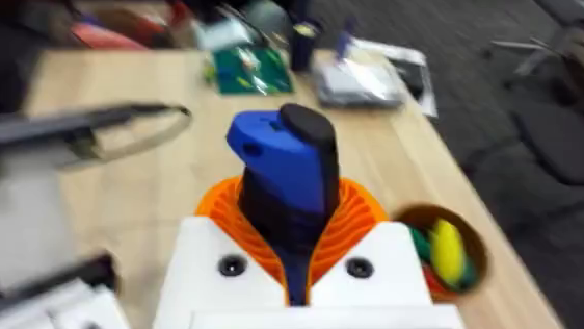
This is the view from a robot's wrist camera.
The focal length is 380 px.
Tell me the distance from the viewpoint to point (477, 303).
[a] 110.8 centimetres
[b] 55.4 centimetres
b
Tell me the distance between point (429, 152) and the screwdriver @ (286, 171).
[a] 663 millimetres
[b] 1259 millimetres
a
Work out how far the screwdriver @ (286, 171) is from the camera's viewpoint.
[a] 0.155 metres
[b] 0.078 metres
a
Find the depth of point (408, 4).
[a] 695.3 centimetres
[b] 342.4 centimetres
b
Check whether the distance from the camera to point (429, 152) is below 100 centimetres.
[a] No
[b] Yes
b
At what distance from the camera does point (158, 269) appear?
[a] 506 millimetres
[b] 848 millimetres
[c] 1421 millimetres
a
